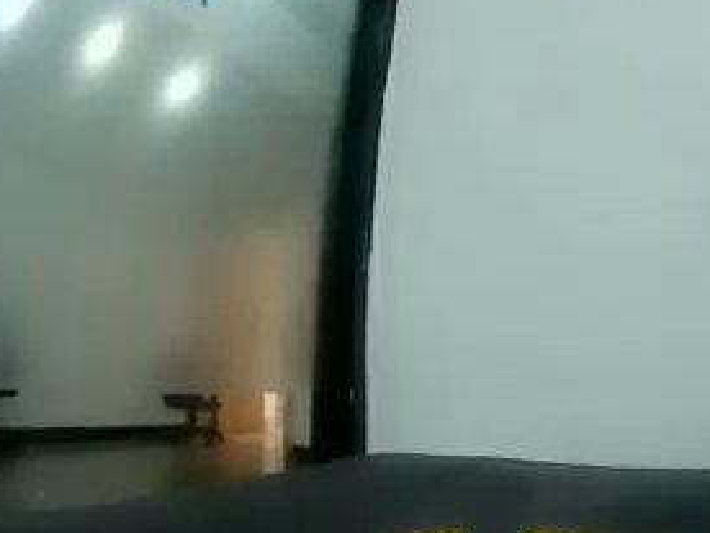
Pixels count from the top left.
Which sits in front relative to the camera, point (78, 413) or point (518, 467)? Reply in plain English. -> The closer one is point (78, 413).
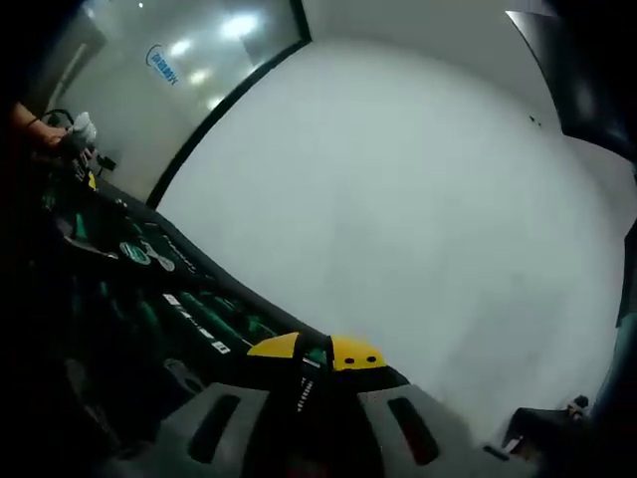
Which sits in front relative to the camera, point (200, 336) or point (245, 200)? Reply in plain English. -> The closer one is point (200, 336).
